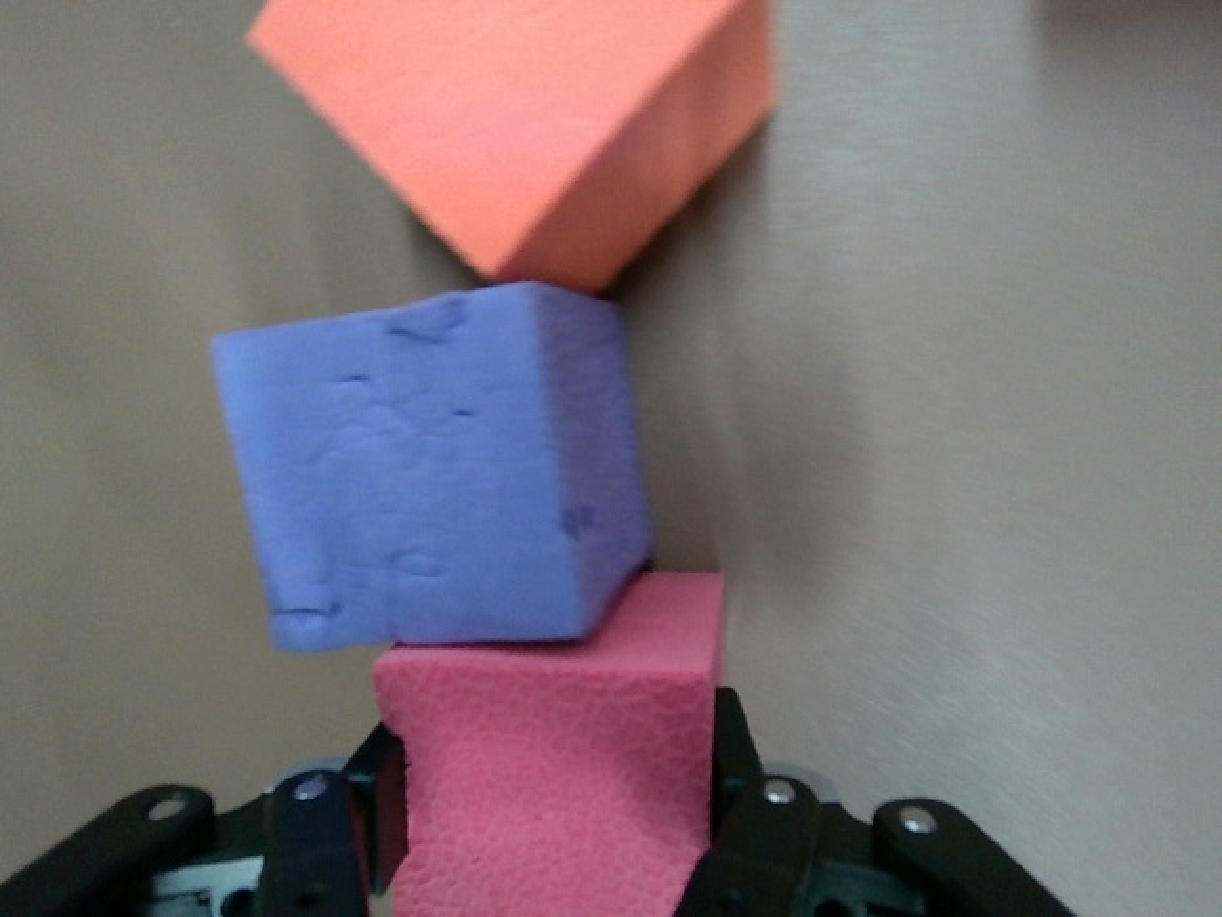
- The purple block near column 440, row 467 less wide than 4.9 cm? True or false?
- False
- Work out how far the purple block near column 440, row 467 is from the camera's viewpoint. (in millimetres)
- 124 mm
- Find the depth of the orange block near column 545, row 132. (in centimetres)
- 11.3 cm
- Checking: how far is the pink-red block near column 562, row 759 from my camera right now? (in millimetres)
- 127 mm
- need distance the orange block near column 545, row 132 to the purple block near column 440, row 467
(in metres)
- 0.055 m
